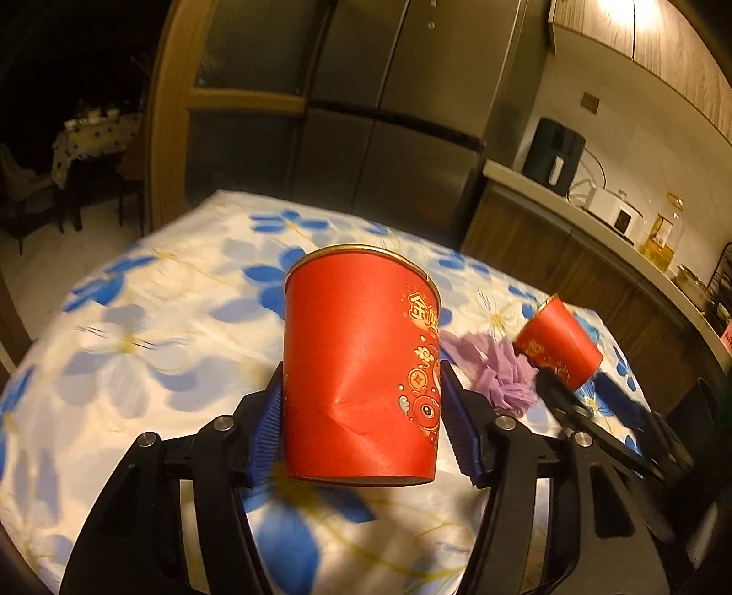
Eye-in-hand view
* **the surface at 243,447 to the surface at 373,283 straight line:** 2.7 inches
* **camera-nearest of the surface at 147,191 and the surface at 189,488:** the surface at 189,488
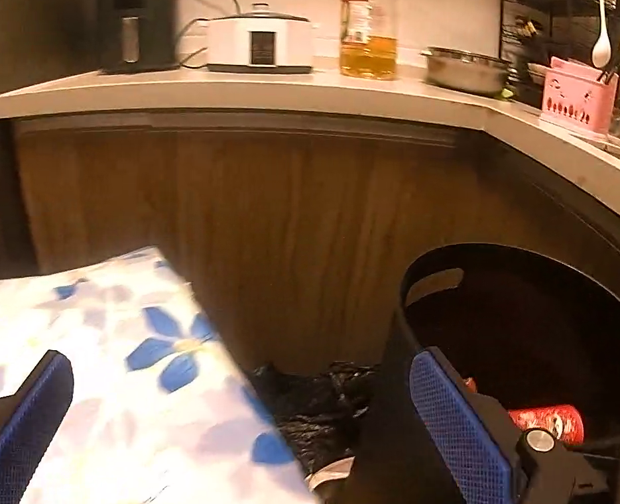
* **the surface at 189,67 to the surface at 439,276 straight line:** 37.8 inches
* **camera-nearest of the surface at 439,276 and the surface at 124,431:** the surface at 124,431
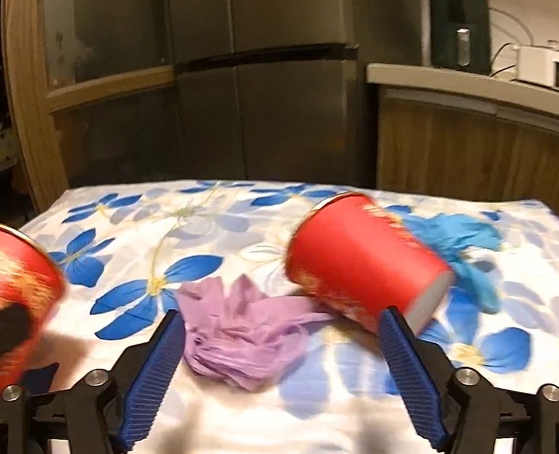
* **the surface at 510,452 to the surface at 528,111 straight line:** 29.0 inches
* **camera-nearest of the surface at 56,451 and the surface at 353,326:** the surface at 56,451
